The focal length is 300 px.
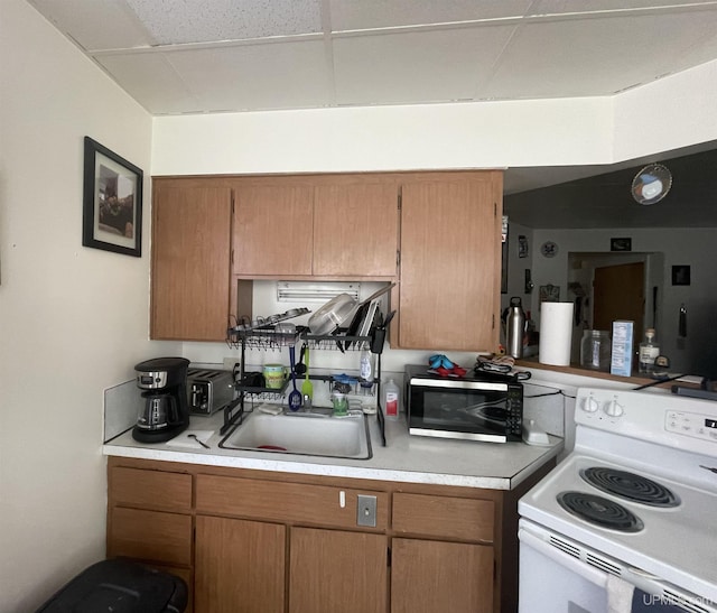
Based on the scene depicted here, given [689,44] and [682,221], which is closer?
[689,44]

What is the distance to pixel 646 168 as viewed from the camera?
142 cm

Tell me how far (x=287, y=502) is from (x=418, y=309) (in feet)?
3.32

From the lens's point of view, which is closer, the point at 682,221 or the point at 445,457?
the point at 445,457

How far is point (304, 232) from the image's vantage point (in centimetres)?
151

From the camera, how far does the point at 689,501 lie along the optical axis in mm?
978

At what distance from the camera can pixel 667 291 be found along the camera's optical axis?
11.5ft

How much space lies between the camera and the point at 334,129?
1.49 metres

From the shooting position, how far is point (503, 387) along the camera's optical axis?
134 cm

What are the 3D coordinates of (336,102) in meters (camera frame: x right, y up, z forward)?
(-0.11, 1.00, 1.44)

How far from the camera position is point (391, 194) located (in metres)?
1.48

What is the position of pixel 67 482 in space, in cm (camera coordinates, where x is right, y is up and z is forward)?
(-112, -68, 114)

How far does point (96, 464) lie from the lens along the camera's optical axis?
1261 mm

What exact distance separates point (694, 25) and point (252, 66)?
1.60 meters

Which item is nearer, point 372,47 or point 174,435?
point 372,47

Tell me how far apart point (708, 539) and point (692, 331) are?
13.1ft

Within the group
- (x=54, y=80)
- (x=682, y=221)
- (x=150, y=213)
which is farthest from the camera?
(x=682, y=221)

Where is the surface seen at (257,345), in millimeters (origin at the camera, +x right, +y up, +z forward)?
(-583, -226, 1699)

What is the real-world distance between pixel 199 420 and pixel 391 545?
108 cm

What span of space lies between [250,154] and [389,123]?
2.37 ft

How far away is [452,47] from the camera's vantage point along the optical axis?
1.12m

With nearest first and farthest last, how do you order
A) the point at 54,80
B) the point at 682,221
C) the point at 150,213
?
the point at 54,80
the point at 150,213
the point at 682,221

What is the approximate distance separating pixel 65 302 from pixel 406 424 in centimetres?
156
